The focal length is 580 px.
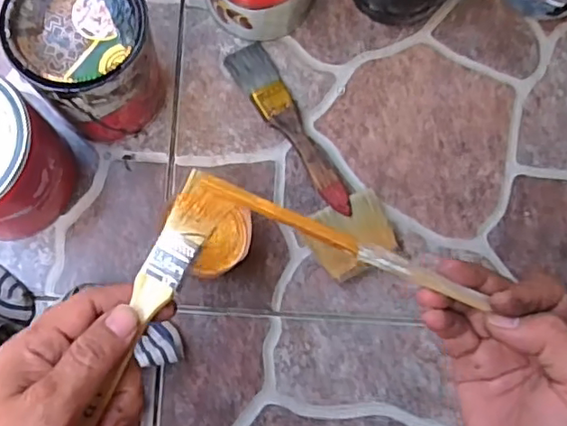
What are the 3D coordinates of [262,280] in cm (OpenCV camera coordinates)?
(-2.0, 5.4, 49.6)

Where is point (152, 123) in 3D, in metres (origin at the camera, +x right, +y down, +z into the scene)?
(-0.117, -0.080, 0.501)

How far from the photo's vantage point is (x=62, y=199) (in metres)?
0.47

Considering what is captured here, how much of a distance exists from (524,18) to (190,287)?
39.6 centimetres

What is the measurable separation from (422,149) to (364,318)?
0.15m

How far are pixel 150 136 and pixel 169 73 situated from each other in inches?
2.40

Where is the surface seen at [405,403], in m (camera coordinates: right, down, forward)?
(0.092, 0.148, 0.501)

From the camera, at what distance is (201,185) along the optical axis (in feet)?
1.00

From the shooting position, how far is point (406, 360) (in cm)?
50.7

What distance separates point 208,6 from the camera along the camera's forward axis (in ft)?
1.73

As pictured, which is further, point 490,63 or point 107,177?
point 490,63

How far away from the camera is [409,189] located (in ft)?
1.73

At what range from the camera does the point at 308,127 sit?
52.0 centimetres

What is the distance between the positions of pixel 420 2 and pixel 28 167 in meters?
0.35

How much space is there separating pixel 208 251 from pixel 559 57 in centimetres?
37.4

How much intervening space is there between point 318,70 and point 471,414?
30.8 cm

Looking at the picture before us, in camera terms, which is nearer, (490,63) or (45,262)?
(45,262)

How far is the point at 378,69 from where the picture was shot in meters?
0.54

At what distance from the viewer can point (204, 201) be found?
30.2 cm

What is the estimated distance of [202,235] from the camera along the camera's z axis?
295mm
